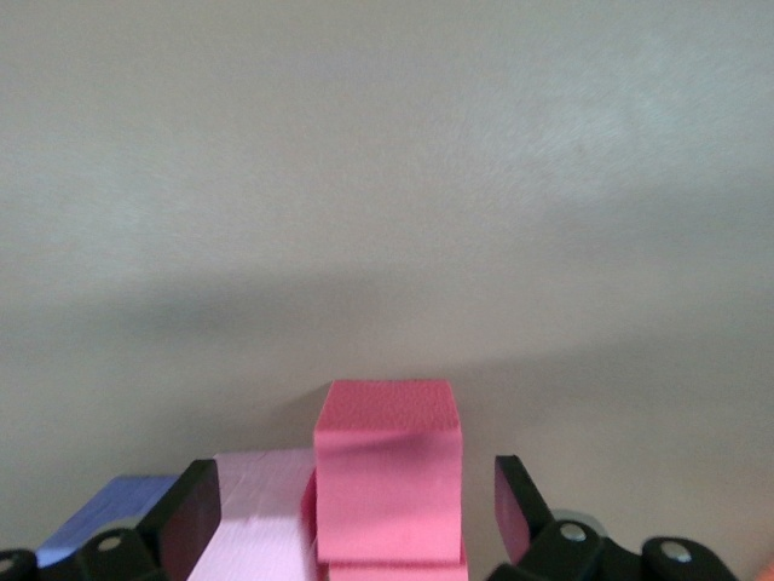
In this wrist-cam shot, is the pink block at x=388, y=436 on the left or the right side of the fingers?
To line up with the pink block at x=388, y=436, the gripper must shift right.
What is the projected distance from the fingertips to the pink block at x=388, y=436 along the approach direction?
The along-axis distance from the fingertips to the pink block at x=388, y=436 works out to 1.7 cm.
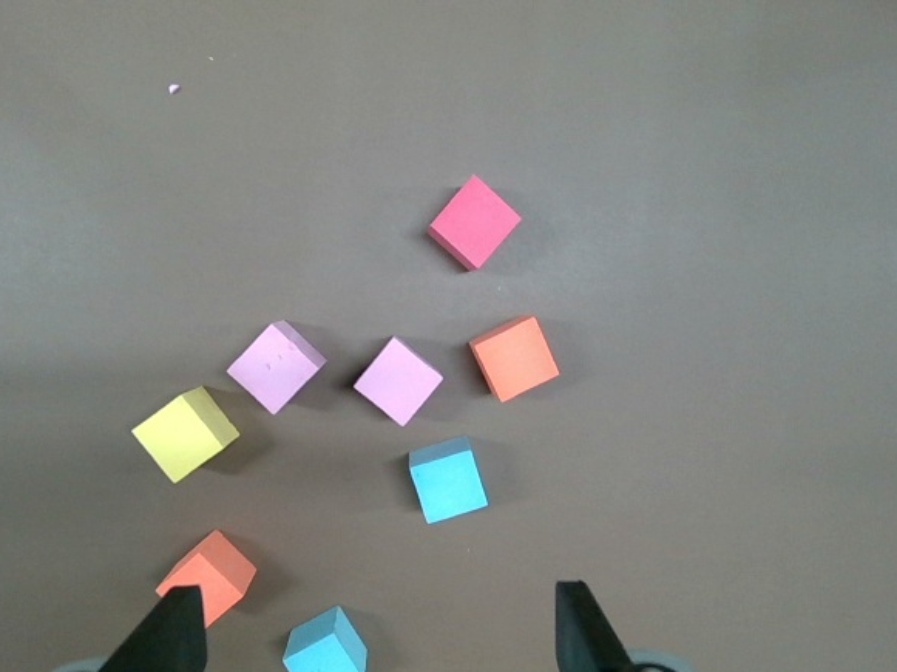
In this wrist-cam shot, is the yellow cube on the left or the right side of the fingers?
To line up with the yellow cube, the gripper must shift left.
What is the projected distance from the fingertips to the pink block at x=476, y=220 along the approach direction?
The along-axis distance from the fingertips to the pink block at x=476, y=220 works out to 39.3 cm.
